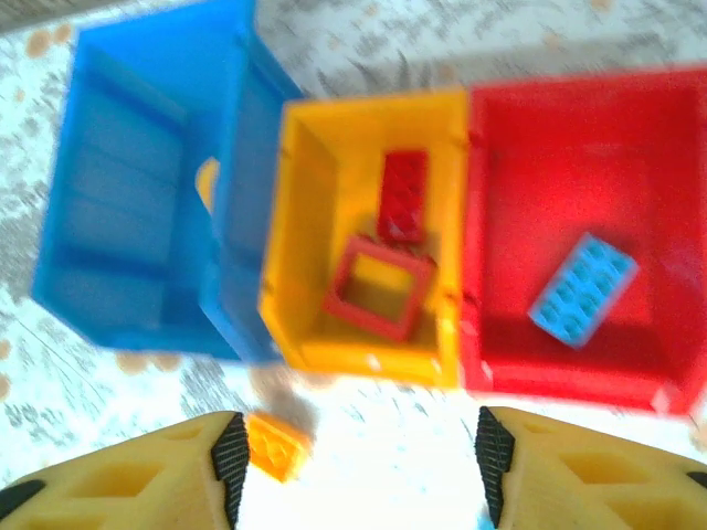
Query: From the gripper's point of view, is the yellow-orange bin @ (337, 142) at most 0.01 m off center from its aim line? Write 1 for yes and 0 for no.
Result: 0
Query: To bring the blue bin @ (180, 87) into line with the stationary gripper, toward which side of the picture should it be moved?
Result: Right.
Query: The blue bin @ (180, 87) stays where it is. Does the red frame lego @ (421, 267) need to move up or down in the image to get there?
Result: Up.
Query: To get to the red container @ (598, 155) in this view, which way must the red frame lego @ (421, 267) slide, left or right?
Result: Right.
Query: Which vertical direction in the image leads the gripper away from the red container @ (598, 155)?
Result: Down.
